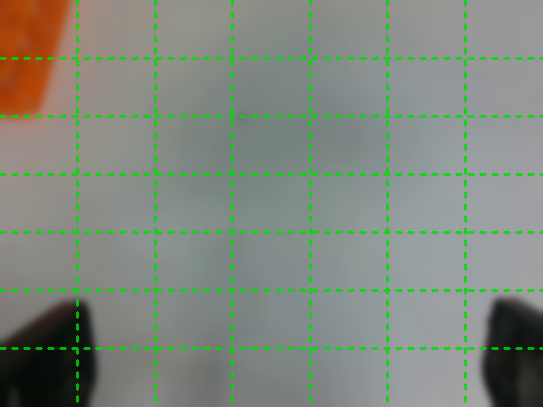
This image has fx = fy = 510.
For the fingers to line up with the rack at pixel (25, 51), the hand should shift 185 millimeters to the left.
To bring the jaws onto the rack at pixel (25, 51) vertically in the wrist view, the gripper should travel 34 millimeters up.
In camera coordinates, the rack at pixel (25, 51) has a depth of 385 millimeters.
